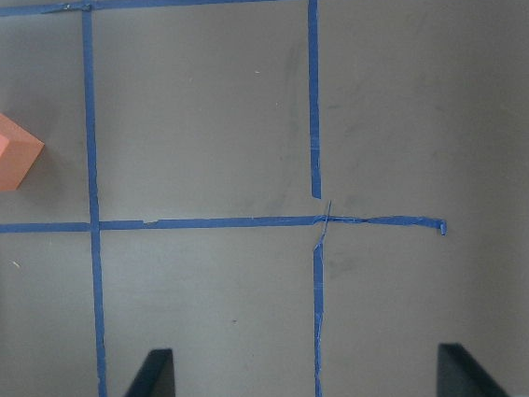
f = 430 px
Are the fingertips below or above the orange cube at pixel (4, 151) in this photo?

below

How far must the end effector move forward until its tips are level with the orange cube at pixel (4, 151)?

0.27 metres

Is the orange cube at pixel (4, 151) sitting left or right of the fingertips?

left

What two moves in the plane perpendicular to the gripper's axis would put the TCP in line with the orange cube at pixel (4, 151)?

left 0.27 metres; up 0.08 metres

